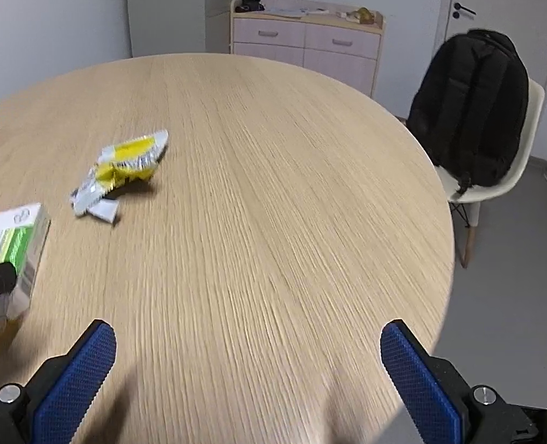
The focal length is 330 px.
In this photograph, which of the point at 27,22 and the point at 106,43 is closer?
the point at 27,22

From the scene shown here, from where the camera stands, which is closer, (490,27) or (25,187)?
(25,187)

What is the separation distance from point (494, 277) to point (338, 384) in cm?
138.1

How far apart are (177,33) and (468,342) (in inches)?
64.99

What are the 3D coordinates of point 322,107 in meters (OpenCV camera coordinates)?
(0.066, -0.152, 0.419)

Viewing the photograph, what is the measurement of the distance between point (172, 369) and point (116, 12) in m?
1.58

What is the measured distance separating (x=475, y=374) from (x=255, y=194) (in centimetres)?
103.8

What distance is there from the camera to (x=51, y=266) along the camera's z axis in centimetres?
19.5

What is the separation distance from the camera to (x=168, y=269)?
0.20 metres

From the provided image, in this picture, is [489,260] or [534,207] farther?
[534,207]

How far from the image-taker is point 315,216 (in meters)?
0.25

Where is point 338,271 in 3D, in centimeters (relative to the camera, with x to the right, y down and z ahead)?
(4.2, 3.2, 21.1)

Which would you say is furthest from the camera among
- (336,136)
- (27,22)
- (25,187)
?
(27,22)

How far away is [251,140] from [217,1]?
131.1 centimetres

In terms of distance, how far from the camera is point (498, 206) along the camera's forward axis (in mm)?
1566

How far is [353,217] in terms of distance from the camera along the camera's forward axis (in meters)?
0.25

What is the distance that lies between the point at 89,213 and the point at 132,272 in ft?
0.27

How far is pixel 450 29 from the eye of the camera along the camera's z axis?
1.65 meters

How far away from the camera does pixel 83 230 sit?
0.22 metres

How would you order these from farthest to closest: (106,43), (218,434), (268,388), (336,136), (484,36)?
(106,43)
(484,36)
(336,136)
(268,388)
(218,434)

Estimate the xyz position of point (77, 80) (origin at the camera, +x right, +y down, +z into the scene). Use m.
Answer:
(-0.385, -0.289, 0.534)

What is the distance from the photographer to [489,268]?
1.21m

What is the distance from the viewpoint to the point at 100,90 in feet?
1.54
